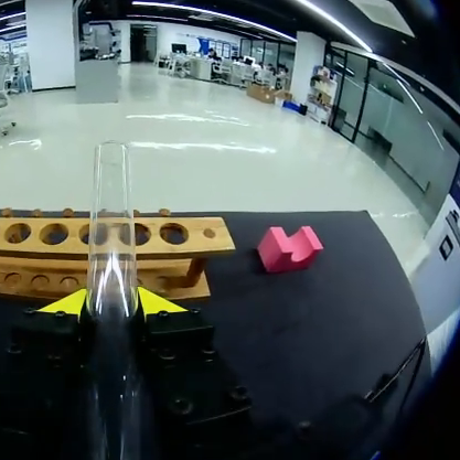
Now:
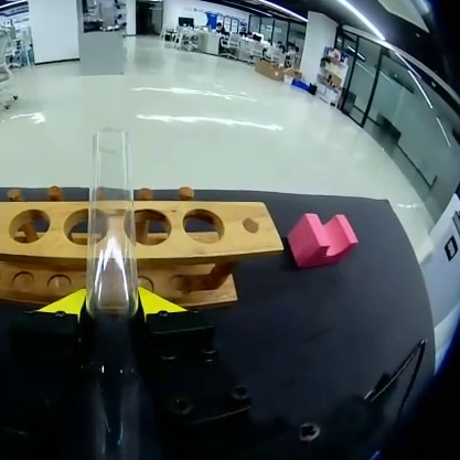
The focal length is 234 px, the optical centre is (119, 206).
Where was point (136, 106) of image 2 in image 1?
[130, 134]
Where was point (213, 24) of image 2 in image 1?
[205, 50]
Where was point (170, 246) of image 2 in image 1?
[149, 246]
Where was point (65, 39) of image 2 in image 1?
[62, 66]
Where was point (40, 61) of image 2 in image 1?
[37, 87]
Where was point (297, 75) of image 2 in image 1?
[287, 96]
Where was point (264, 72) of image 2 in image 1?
[255, 95]
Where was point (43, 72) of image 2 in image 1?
[40, 99]
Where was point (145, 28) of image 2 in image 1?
[139, 54]
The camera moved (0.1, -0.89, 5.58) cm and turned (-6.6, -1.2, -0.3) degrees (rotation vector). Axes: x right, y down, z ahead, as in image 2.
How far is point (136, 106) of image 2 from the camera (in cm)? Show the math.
In image 1: (130, 134)
Lens distortion: too large to triangulate
Estimated depth ≈ 234.3 cm
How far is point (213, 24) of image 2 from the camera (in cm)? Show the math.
In image 1: (205, 50)
Lens distortion: too large to triangulate
Estimated depth ≈ 449.8 cm
